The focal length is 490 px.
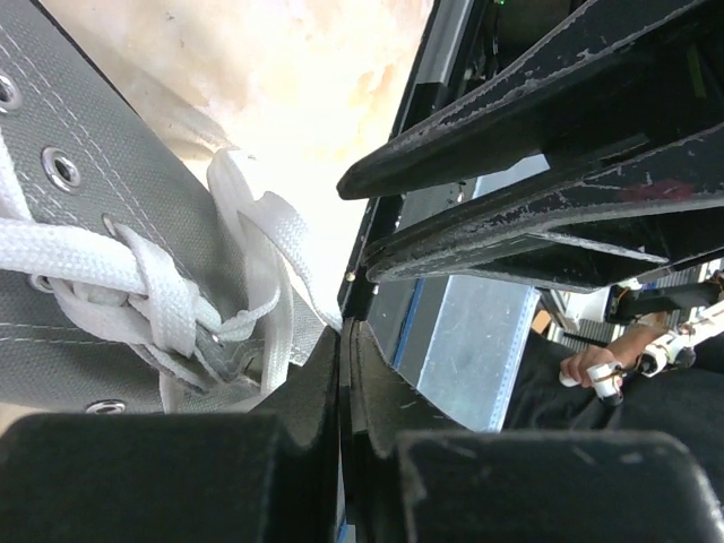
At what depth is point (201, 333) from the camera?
107mm

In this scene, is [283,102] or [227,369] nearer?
[227,369]

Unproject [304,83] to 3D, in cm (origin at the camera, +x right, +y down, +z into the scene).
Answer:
(-2.6, -8.5, 22.0)

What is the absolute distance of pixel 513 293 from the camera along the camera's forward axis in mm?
660

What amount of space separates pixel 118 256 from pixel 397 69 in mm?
241

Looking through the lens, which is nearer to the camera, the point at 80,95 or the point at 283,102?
the point at 80,95

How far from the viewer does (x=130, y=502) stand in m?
0.03

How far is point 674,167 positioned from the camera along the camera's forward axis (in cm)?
9.6

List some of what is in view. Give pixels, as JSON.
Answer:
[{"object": "white lace", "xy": [285, 284]}]

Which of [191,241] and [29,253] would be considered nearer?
[29,253]

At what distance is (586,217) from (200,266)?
0.09 m

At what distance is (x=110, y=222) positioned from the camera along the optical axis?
9.9 centimetres

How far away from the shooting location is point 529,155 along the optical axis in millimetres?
138

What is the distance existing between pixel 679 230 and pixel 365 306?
20.8 centimetres

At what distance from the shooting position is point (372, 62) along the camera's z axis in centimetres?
26.5

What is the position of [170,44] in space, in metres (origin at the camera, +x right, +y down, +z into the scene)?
(-0.063, -0.074, 0.158)

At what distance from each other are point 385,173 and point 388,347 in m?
0.26

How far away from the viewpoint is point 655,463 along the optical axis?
0.108 ft
